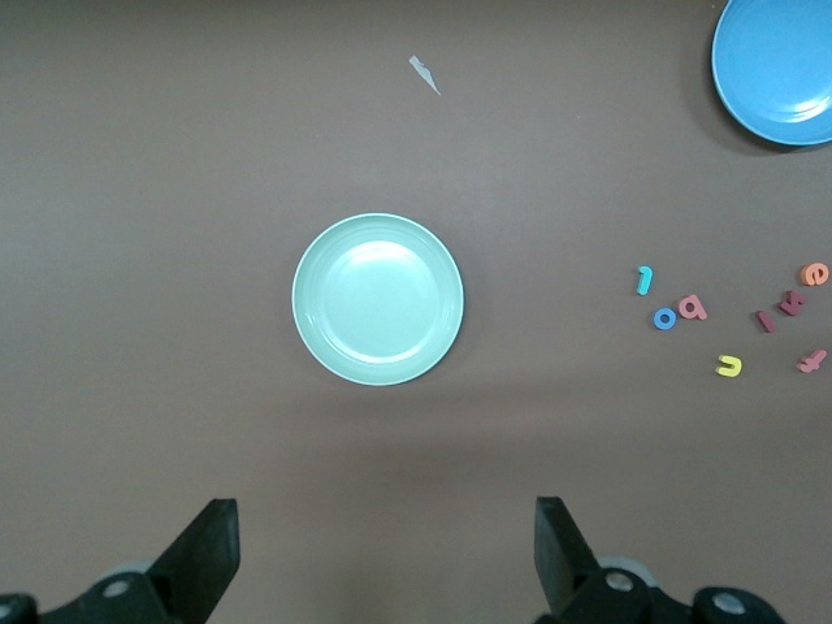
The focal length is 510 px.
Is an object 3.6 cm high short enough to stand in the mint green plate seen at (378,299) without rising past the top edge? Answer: No
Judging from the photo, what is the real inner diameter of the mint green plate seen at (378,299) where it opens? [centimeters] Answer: Around 18.5 cm
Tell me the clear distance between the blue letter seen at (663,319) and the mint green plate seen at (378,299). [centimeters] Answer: Around 22.1 cm
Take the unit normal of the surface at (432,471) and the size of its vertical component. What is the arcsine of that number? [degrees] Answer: Around 90 degrees
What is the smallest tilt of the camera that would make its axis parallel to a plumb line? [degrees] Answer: Around 6 degrees
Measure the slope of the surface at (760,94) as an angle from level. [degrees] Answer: Around 3 degrees
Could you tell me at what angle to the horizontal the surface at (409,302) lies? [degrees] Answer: Around 2 degrees
